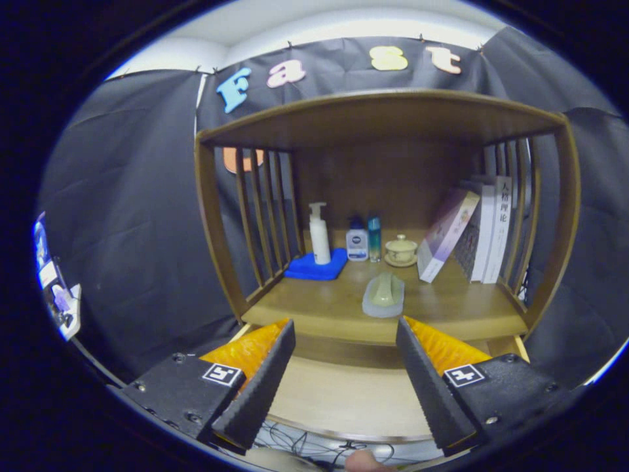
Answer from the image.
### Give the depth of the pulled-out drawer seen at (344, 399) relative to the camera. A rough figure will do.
27 cm.

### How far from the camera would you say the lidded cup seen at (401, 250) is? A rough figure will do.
50 cm.

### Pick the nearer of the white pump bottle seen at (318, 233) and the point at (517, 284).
The point at (517, 284).

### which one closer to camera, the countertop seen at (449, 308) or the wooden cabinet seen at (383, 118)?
The wooden cabinet.

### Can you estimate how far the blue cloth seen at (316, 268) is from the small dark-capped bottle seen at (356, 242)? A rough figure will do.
14 cm.

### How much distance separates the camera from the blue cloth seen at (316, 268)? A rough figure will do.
53 cm.

